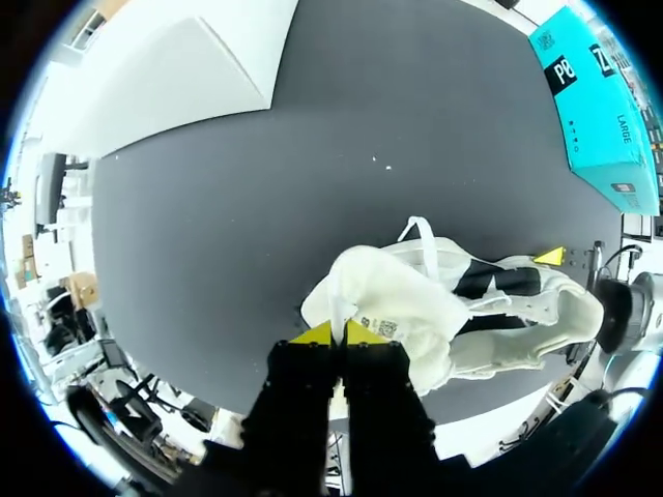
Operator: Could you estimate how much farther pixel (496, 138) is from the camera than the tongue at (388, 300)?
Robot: 44 mm
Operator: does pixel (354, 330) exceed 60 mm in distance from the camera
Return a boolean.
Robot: True
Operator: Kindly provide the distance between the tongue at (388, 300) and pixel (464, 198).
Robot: 131 mm
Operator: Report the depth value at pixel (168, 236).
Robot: 198 mm
